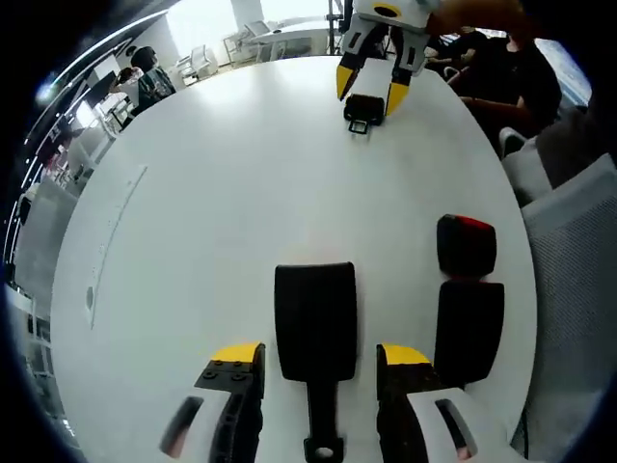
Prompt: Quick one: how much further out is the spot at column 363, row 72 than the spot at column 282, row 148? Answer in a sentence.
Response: The depth of the spot at column 363, row 72 exceeds that of the spot at column 282, row 148 by 79 millimetres.

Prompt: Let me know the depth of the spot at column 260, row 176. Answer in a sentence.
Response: The distance between the camera and the spot at column 260, row 176 comes out to 193 millimetres.

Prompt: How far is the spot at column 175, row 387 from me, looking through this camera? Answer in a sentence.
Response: The camera sees the spot at column 175, row 387 at a depth of 120 millimetres.

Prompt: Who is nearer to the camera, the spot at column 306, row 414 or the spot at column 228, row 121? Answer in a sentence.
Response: For the spot at column 306, row 414 versus the spot at column 228, row 121, closer to the camera is the spot at column 306, row 414.

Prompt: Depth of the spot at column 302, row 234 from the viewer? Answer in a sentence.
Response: Measured from the camera, the spot at column 302, row 234 is 165 millimetres away.

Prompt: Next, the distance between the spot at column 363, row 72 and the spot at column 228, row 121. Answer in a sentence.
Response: The spot at column 228, row 121 lies at a distance from the spot at column 363, row 72 of about 273 millimetres.

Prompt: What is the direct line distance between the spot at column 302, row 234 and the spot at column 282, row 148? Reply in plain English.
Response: Straight-line distance, the spot at column 302, row 234 to the spot at column 282, row 148: 111 millimetres.

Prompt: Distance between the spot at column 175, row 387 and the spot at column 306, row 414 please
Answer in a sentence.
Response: The distance separating the spot at column 175, row 387 and the spot at column 306, row 414 is roughly 124 millimetres.

